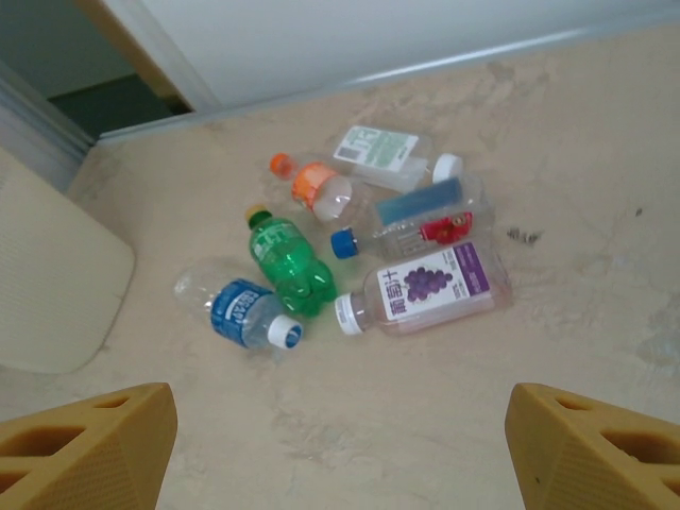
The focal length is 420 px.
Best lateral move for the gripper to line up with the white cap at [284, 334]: left.
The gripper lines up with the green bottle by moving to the left.
